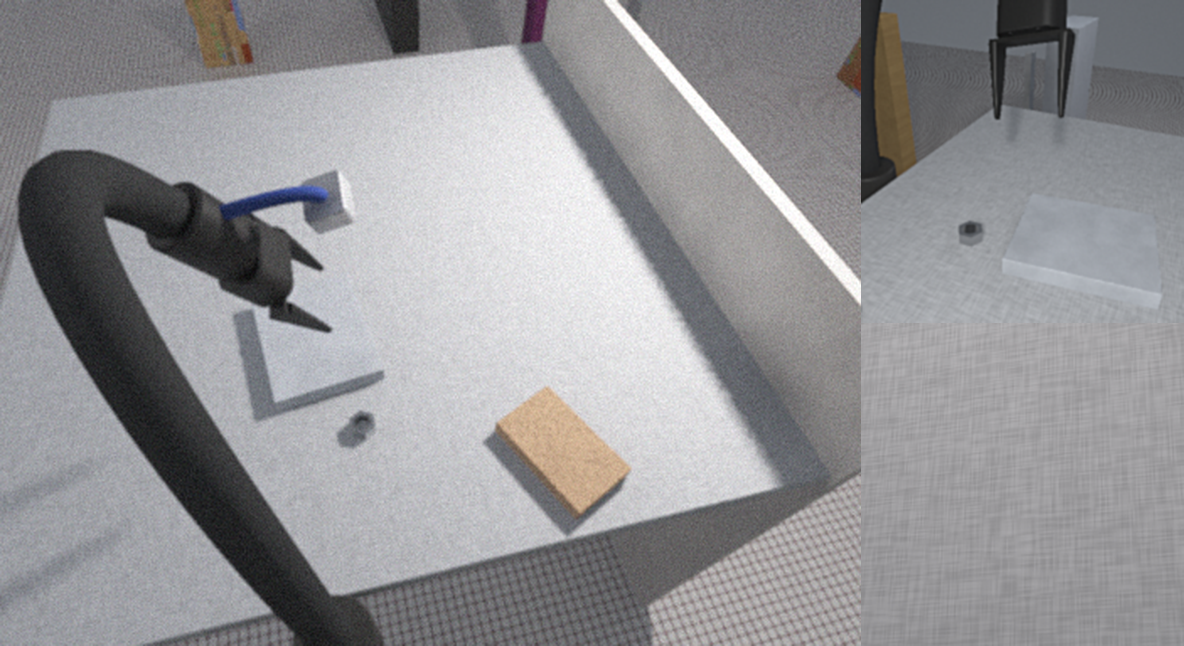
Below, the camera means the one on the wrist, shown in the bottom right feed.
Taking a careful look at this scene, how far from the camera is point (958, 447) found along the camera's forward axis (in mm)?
416

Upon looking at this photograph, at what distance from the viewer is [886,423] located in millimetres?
440

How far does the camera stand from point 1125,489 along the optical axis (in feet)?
1.21

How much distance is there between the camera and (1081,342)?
16.05 inches

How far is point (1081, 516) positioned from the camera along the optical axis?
14.70 inches

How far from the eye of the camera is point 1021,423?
40.5cm

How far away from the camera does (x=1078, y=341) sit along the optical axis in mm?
409

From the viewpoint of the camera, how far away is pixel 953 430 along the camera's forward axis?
1.381 ft
